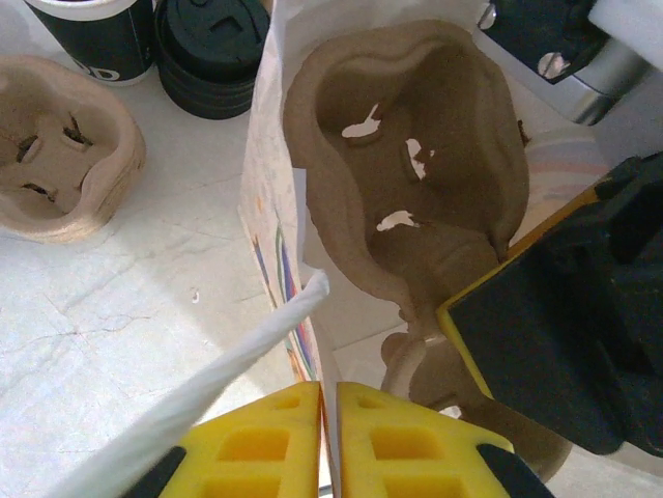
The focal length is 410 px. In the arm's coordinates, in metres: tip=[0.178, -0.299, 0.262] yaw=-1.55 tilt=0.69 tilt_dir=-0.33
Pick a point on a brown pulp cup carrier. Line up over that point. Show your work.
Brown pulp cup carrier: at (73, 144)
Where the gripper would land: (244, 348)
Offset right in the picture: about -0.127 m
Offset up in the picture: about 0.146 m
Picture right, in the arm's axes = (cos(yaw), sin(yaw)) = (cos(-1.55), sin(-1.55)) = (0.021, -1.000)
Picture up, in the arm's axes = (-sin(yaw), cos(yaw)) = (1.000, 0.021)
Move = offset right * picture right + offset up * picture up = -0.127 * (0.021, -1.000) + 0.146 * (1.000, 0.021) = (0.143, 0.130) m
Goal = tip + move = (0.178, -0.299) + (0.143, 0.130) = (0.321, -0.169) m
Distance to move = sqrt(0.143^2 + 0.130^2) = 0.193 m
Lined up before the move (within 0.02 m)? 0.193 >= 0.02, so no
